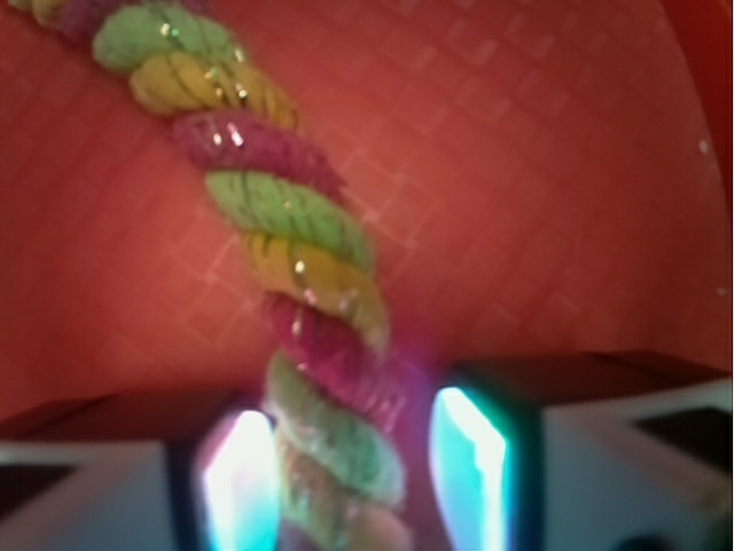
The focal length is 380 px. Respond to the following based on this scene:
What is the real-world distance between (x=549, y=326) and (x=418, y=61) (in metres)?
0.05

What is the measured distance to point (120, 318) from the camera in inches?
2.57

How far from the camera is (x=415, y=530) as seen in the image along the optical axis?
6.6 cm

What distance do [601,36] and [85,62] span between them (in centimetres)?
9.8

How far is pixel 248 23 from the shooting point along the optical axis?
6.6cm

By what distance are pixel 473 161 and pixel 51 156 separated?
3.03 inches

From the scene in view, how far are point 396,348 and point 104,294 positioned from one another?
52 mm

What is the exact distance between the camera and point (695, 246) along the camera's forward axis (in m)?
0.07

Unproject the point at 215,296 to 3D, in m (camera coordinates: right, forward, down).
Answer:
(-0.023, 0.066, 0.003)

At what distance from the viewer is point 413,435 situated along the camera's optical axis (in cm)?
6.6

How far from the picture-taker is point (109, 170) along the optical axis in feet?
0.21

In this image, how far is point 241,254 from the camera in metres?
0.07

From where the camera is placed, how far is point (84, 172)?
6.5 cm

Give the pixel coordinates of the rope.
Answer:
(293,219)

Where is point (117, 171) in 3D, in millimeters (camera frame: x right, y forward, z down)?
(-41, 65, -19)
